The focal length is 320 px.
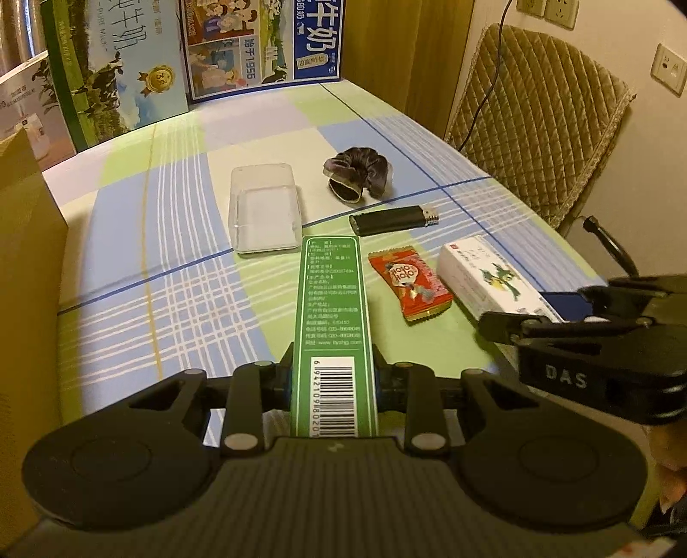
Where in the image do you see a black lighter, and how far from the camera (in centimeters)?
(393, 220), 27.6 centimeters

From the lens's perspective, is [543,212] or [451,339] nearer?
[451,339]

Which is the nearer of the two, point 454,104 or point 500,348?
point 500,348

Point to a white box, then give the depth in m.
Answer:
[485, 279], 0.192 m

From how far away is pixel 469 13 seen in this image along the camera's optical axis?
0.616m

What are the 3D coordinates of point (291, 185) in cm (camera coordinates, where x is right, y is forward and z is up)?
(-4.4, 30.8, 8.6)

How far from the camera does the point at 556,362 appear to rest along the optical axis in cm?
10.2

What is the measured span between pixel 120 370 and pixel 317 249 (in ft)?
0.531

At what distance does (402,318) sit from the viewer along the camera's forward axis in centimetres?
21.9

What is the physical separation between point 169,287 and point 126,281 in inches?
1.77

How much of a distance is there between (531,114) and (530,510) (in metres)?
0.815

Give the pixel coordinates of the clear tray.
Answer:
(265, 210)

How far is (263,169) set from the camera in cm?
32.5

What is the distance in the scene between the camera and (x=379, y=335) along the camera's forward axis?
20.9 cm

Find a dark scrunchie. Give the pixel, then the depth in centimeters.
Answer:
(358, 174), 27.8 centimeters

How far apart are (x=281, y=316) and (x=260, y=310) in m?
0.015

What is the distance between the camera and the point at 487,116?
2.291 ft

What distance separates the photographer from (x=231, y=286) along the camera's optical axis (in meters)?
0.229

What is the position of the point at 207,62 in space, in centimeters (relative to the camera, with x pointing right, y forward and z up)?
(-21.0, 41.3, 34.6)

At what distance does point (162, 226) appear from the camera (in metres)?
0.266

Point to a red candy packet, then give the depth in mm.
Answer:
(408, 286), 220 mm

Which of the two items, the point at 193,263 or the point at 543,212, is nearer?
the point at 193,263

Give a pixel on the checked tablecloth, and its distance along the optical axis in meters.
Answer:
(171,266), 0.237 meters
